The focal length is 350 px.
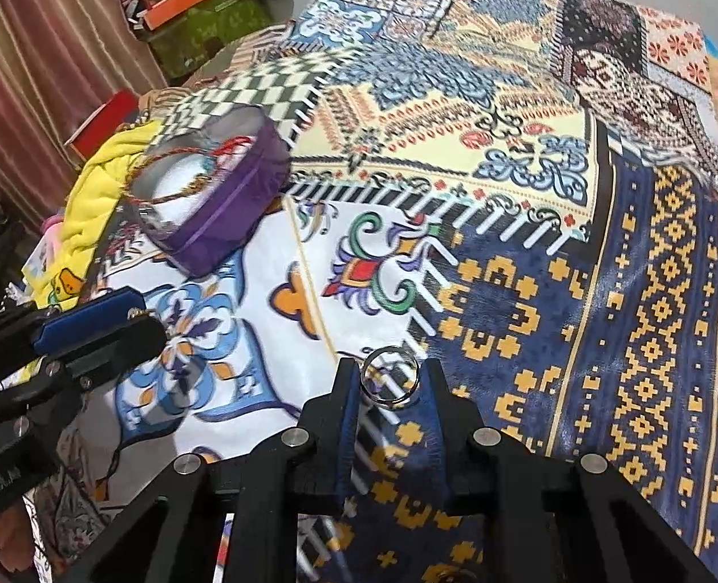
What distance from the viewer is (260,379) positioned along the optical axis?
0.458ft

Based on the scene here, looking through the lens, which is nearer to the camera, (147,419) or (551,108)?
(147,419)

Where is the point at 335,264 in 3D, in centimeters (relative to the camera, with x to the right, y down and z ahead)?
(-1.1, -1.2, 16.1)

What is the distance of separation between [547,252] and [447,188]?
0.050 meters

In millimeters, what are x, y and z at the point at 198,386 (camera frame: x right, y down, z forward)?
(-72, 42, 142)

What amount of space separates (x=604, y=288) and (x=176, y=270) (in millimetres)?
214

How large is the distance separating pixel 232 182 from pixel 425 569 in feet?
0.606

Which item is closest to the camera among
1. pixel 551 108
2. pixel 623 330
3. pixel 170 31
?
pixel 623 330

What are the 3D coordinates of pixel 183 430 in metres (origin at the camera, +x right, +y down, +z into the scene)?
(-0.078, 0.061, 0.133)

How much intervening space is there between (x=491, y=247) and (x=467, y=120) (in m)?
0.075

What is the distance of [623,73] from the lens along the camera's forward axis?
0.294m

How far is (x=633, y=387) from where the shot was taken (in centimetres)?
10.4

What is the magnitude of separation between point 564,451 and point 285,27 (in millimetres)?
1085

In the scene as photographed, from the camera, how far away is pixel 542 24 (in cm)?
34.2

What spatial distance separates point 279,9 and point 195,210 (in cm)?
177.4

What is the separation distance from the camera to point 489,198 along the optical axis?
0.446ft

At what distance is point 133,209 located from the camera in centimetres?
17.0

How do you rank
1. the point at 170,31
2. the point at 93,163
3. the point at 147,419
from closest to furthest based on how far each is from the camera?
the point at 147,419 → the point at 93,163 → the point at 170,31

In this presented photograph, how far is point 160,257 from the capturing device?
0.191 meters

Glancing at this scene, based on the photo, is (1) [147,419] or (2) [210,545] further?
(1) [147,419]

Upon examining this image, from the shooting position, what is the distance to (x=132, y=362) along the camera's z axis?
0.112 meters

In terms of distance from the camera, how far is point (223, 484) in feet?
0.219
